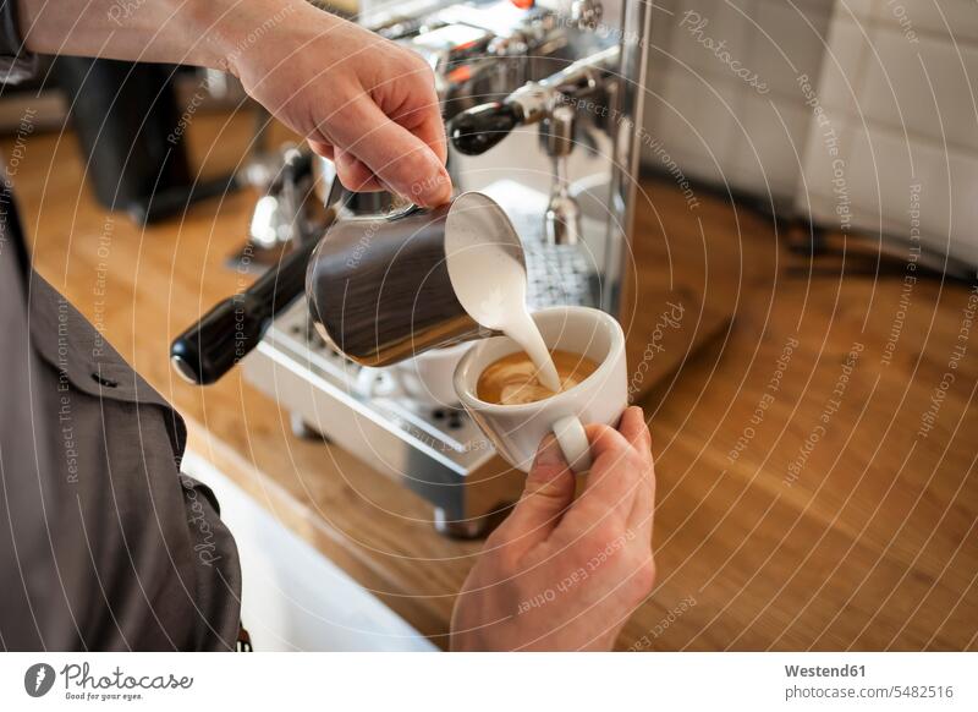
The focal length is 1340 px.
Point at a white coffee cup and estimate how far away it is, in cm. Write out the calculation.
Pixel: (560, 406)
Opposite edges: (484, 432), (624, 340)
Span in the image = √((624 − 484)² + (432 − 340)²) = 168 px
True span ≈ 9.2 cm
Depth = focal length × true span / span in the image = 1340 × 9.2 / 168 = 73.4 cm
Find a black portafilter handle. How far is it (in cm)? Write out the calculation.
Pixel: (240, 321)
Opposite edges: (181, 374), (317, 241)
Span in the image = √((317 − 181)² + (374 − 241)²) = 190 px
True span ≈ 11.5 cm
Depth = focal length × true span / span in the image = 1340 × 11.5 / 190 = 81.1 cm
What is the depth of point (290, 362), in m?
1.01
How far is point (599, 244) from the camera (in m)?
1.00
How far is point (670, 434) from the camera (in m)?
1.04
